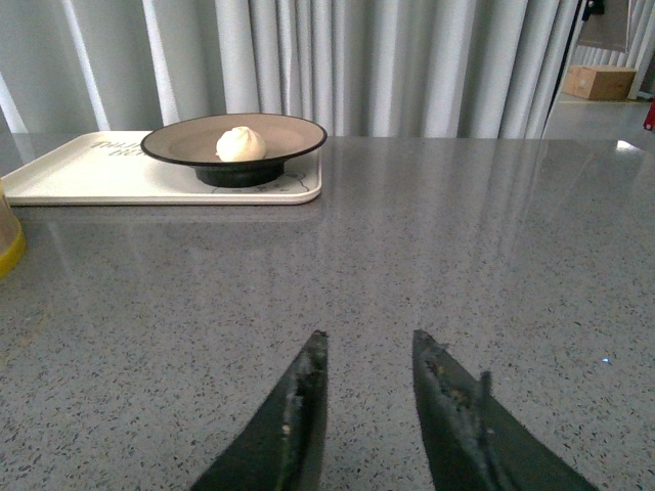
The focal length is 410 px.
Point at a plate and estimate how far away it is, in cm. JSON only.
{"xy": [187, 142], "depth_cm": 53.8}
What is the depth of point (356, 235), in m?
0.394
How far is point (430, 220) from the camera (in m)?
0.425
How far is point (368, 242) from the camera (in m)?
0.382
